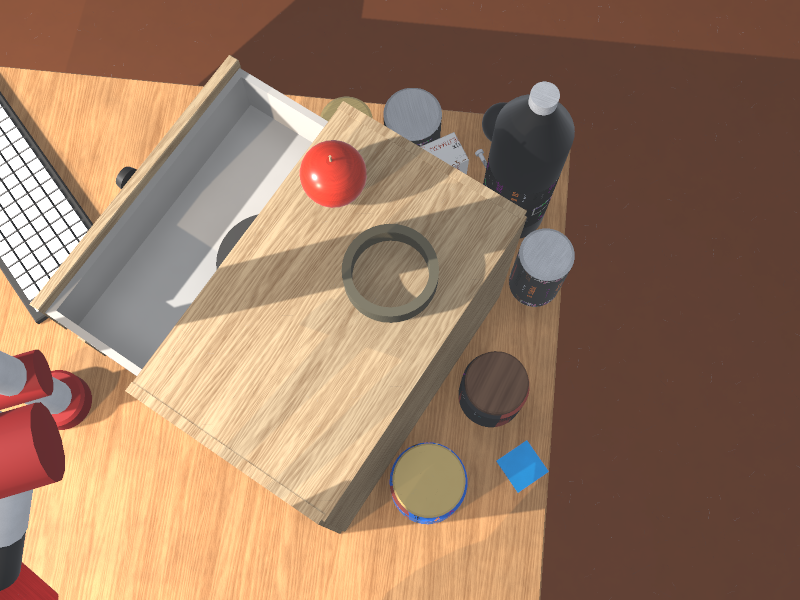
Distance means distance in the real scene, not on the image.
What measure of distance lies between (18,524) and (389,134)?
1.710ft

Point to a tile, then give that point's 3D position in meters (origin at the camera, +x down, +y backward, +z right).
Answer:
[522, 466], at (0.206, -1.127, 0.152)

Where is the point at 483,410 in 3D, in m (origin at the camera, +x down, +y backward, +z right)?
(0.128, -1.057, 0.097)

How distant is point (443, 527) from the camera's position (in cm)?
111.1

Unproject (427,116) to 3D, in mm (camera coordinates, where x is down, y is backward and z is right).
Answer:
(-231, -1144, 35)

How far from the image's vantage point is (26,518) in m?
0.622

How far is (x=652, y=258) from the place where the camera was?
84.33 inches

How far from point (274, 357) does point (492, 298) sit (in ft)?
1.089

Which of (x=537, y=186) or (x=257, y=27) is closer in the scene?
(x=537, y=186)

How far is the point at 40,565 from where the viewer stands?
1.102 meters

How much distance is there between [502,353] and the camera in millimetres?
1074

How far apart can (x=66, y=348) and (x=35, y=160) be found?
0.265 meters

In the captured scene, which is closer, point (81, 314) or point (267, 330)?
point (267, 330)

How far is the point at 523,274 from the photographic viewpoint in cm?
109.5

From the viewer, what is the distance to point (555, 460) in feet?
6.604

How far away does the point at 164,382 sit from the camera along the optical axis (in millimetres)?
871

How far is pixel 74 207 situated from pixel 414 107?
47.4 centimetres

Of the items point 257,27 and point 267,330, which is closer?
point 267,330
